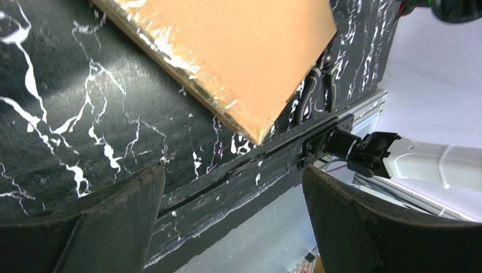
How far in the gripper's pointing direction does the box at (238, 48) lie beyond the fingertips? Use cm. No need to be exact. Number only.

12

